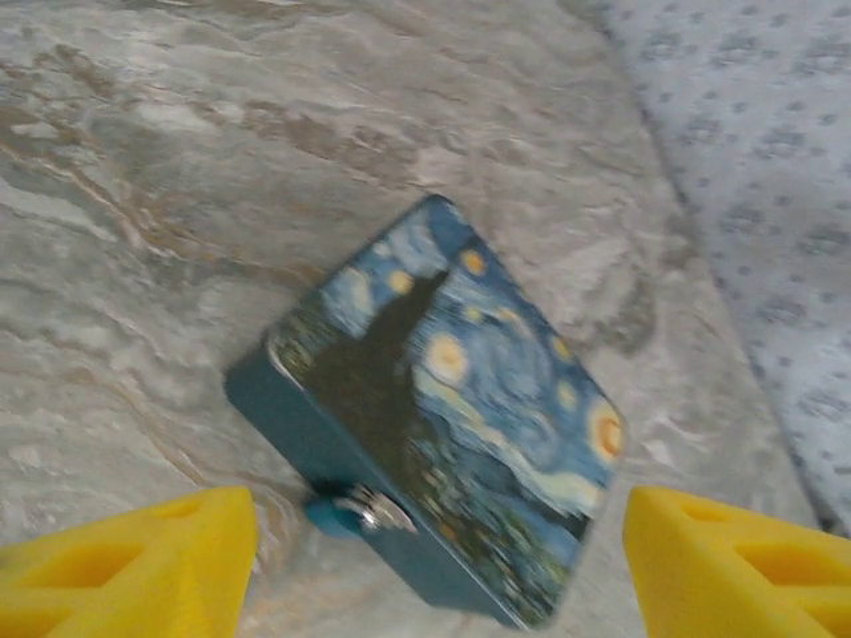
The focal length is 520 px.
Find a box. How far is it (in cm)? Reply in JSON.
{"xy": [452, 399], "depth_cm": 22.9}
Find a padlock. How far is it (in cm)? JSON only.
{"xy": [359, 509], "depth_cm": 22.5}
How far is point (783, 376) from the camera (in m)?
0.610
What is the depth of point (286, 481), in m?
0.250
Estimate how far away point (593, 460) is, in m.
0.268
